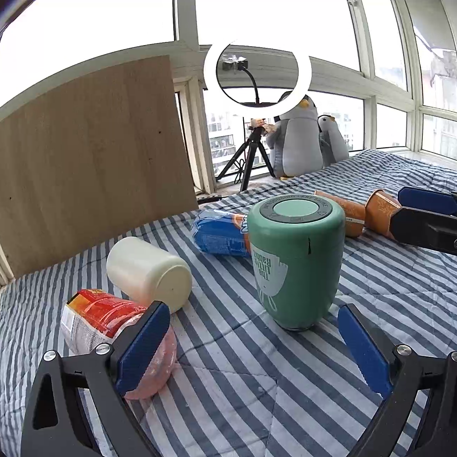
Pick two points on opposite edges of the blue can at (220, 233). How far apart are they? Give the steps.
Physical size: about 6.2 cm
Opposite edges: (219, 254), (222, 210)
Size in pixels = sqrt((222 - 219)^2 + (254 - 210)^2) = 44 px
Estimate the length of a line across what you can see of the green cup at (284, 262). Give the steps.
Physical size: about 6.9 cm
Opposite edges: (252, 264), (342, 259)
Size in pixels = sqrt((342 - 252)^2 + (264 - 259)^2) = 90 px
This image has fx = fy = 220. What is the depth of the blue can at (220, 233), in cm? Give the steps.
Depth = focal length * physical size / size in pixels = 220 * 6.2 / 44 = 31.0 cm
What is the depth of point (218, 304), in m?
0.243
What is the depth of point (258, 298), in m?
0.246
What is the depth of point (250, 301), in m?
0.242
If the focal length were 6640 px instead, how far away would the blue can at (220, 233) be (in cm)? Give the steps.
Depth = focal length * physical size / size in pixels = 6640 * 6.2 / 44 = 935.6 cm
